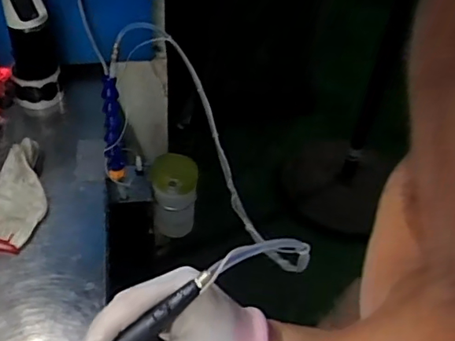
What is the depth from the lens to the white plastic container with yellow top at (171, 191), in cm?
91.8
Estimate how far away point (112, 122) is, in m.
0.78
